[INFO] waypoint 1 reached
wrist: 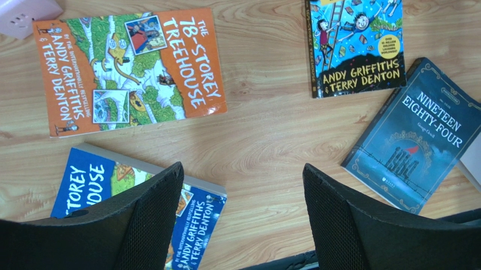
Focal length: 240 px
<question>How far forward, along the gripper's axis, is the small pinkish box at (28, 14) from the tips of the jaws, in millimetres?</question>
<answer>178 millimetres</answer>
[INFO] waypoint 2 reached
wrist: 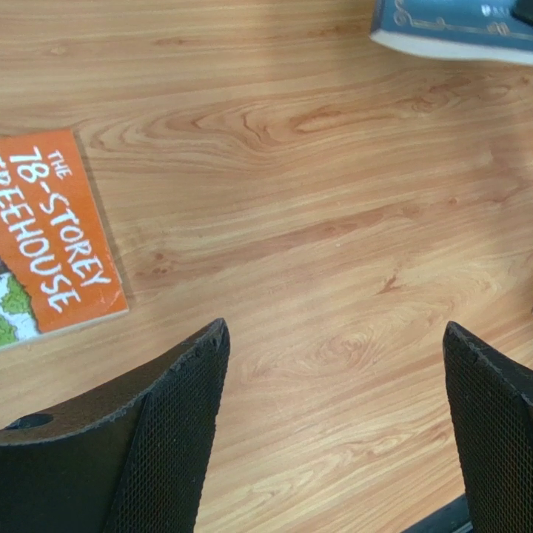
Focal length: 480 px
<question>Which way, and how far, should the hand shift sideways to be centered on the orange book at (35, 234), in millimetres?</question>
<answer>left by 191 millimetres</answer>
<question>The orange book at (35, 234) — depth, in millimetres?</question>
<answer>301 millimetres</answer>
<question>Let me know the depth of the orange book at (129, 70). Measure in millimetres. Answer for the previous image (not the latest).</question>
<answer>284 millimetres</answer>
